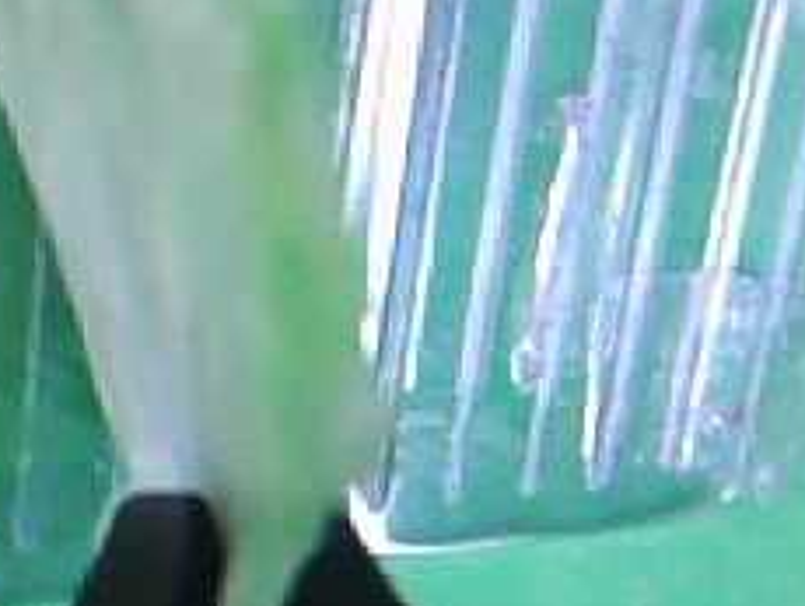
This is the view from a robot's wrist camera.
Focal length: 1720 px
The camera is 7 inches above the table.
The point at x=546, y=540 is 0 inches above the table.
